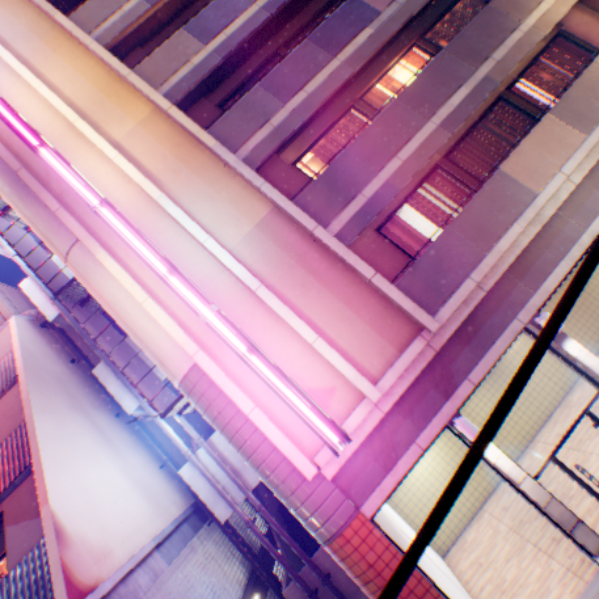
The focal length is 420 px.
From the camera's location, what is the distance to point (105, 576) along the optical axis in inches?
365

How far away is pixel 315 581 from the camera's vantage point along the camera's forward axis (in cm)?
1328

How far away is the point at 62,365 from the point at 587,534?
52.2 feet

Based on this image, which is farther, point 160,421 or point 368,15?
point 160,421

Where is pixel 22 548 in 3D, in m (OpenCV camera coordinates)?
(-6.00, 5.31, 9.35)

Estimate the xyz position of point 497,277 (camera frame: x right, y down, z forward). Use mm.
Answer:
(4430, -563, 9690)

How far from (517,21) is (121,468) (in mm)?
17176

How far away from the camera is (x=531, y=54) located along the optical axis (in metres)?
12.3

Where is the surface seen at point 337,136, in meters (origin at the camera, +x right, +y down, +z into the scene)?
(1.13, -4.97, 12.33)

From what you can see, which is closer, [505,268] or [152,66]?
[505,268]

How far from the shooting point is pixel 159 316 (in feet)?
31.4

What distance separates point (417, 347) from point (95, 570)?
8.21 m

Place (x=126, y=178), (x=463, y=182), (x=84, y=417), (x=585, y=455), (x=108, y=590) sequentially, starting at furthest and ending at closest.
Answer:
(x=84, y=417) > (x=585, y=455) > (x=463, y=182) > (x=126, y=178) > (x=108, y=590)

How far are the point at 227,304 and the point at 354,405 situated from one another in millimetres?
3626

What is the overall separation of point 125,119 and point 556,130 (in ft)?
36.9

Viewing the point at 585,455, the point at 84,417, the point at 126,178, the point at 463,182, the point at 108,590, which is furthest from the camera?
the point at 84,417

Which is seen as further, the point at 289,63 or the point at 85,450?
the point at 85,450

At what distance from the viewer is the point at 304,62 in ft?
36.1

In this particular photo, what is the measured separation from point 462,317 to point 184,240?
22.2 ft

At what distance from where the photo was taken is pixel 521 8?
1104 centimetres

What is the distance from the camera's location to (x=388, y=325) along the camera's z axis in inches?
380

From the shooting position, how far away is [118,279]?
9790mm

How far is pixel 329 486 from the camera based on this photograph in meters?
9.03
